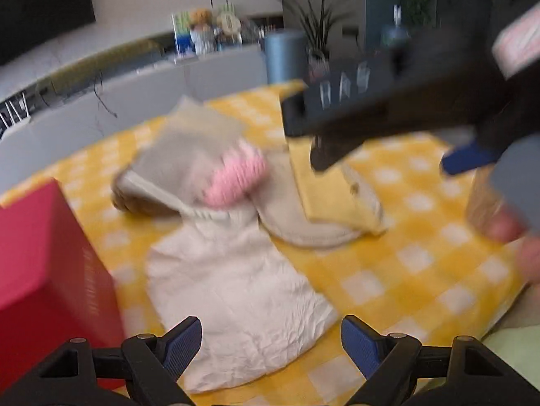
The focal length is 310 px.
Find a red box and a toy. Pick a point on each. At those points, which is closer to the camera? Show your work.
Red box: at (17, 274), depth ≈ 11.9 cm
Toy: at (234, 177), depth ≈ 28.0 cm
Depths: 11.9 < 28.0
Closer to the camera: red box
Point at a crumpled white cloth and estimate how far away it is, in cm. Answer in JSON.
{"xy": [236, 299], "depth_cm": 23.0}
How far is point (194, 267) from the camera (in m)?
0.254
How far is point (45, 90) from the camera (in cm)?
126.1
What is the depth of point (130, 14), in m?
1.245
